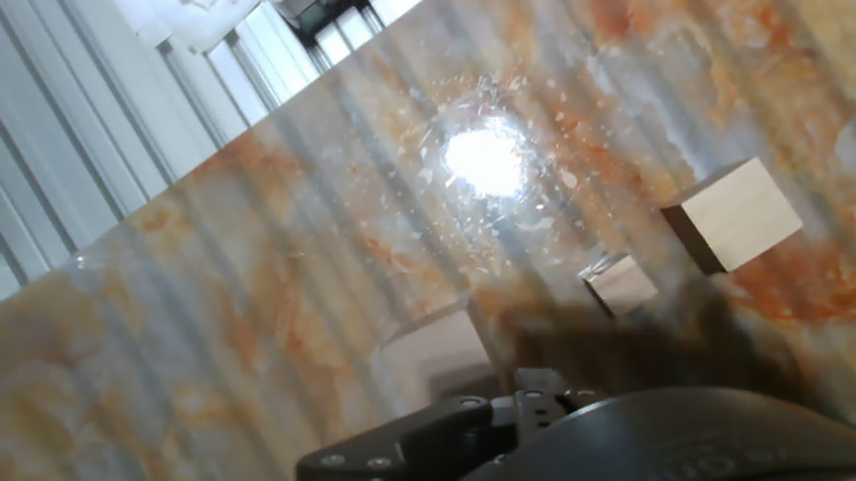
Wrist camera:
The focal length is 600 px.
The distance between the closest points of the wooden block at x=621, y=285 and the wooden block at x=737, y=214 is 3.1 cm.
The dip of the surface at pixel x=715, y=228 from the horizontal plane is 1°.
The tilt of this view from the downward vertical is 6°.
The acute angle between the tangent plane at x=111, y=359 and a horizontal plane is 0°.
